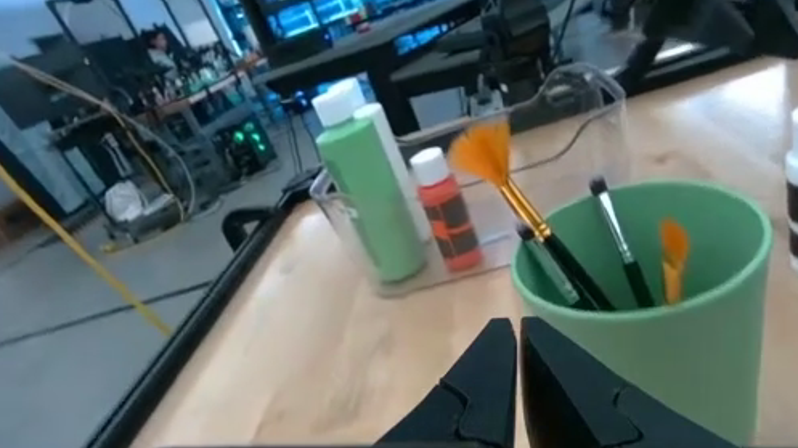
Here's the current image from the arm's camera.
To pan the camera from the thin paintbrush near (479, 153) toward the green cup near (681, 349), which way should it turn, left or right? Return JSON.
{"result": "right"}
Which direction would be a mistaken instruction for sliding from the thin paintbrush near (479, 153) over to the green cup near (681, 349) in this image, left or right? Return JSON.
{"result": "left"}
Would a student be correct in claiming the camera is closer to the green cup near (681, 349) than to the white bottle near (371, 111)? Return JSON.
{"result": "yes"}
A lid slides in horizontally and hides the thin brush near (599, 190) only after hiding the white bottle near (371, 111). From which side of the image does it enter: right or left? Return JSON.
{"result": "left"}
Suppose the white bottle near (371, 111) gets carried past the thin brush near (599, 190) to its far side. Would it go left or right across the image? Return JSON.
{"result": "right"}
